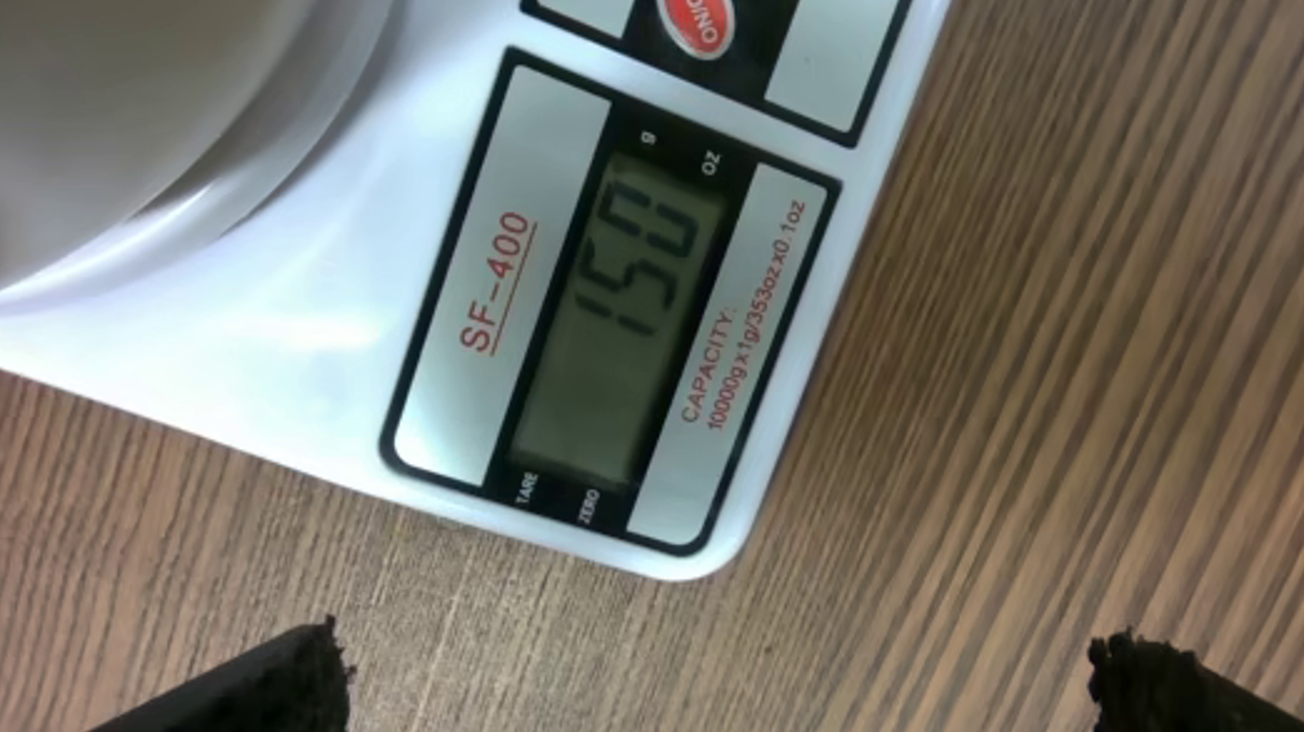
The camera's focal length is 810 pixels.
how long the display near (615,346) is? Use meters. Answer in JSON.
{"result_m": 0.051}
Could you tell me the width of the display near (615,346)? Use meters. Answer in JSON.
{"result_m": 0.021}
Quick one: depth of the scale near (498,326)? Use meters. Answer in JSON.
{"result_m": 0.127}
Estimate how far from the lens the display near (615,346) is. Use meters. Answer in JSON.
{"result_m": 0.131}
